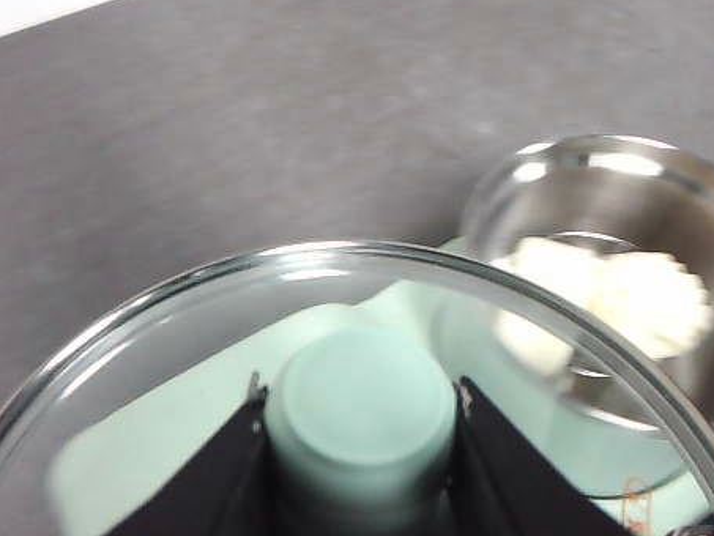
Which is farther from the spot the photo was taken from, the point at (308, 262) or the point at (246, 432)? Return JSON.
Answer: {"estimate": "point at (308, 262)"}
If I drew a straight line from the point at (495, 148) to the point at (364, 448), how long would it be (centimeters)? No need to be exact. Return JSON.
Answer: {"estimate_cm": 46}
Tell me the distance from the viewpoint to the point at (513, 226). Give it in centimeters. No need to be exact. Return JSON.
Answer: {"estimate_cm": 36}
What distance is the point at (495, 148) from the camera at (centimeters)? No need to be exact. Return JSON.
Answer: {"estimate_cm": 54}
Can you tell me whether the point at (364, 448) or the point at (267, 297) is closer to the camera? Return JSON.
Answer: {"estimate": "point at (364, 448)"}
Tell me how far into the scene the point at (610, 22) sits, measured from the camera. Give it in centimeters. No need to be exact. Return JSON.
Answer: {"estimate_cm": 62}
